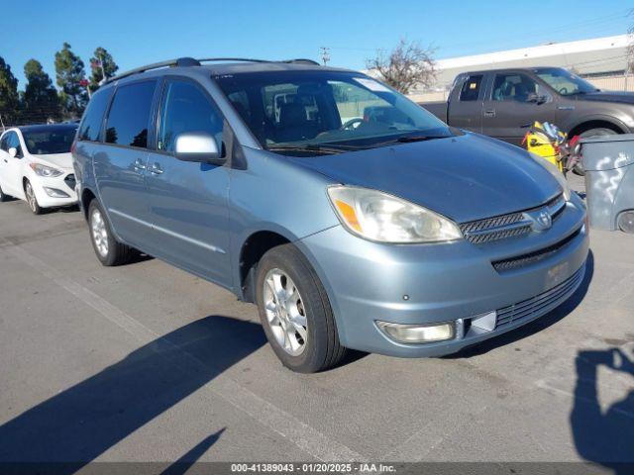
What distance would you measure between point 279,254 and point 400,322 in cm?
82

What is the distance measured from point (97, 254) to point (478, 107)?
7123 mm

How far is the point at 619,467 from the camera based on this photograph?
2.38 metres

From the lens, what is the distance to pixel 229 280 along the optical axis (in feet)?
12.5

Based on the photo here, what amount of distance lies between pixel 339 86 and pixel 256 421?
8.79 feet

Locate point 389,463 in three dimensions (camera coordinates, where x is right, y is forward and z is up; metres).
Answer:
(0.33, 2.54, -1.03)

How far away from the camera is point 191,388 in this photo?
3.34 metres

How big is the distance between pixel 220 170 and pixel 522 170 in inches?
75.9

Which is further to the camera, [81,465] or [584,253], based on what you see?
[584,253]

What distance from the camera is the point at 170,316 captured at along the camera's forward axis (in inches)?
178

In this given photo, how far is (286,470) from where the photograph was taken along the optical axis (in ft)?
8.36

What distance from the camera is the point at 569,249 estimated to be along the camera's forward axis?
3.23 metres

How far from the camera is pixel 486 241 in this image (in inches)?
113

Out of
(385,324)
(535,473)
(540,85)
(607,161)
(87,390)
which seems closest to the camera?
(535,473)

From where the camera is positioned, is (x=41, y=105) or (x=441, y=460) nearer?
(x=441, y=460)

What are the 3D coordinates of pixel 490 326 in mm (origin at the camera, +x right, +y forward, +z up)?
(911, 2918, -464)

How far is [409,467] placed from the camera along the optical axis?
8.23 feet

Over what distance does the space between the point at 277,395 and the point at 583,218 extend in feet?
7.22

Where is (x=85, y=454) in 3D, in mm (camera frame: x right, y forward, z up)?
(-1150, 2770, -1081)

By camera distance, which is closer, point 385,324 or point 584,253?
point 385,324

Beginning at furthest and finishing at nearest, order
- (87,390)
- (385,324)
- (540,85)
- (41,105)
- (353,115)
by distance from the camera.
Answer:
1. (41,105)
2. (540,85)
3. (353,115)
4. (87,390)
5. (385,324)

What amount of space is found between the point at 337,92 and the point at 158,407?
8.76ft

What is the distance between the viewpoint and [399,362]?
3455 mm
